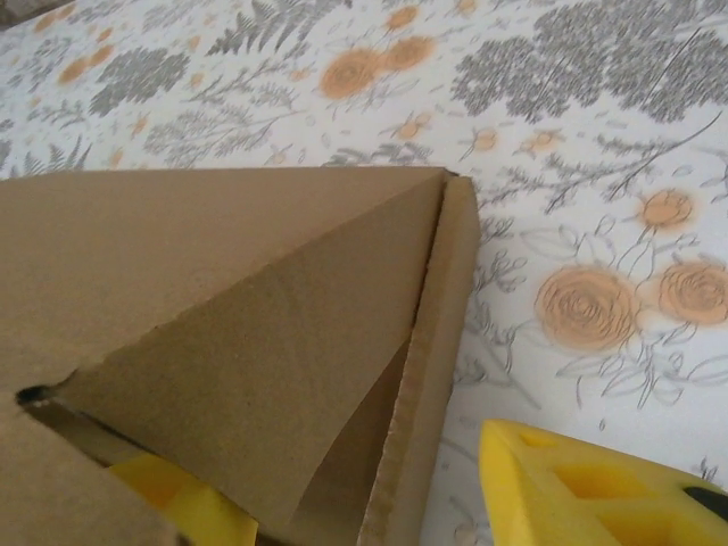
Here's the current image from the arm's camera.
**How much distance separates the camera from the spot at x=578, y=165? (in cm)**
21.3

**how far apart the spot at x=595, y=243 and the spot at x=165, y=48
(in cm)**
42.5

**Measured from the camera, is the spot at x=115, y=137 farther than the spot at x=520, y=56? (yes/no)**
Yes

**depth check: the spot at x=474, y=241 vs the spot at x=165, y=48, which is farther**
spot at x=165, y=48

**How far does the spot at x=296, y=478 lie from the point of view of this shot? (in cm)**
10.4

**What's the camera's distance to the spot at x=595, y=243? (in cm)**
19.4

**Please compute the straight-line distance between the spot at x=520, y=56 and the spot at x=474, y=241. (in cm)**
12.9

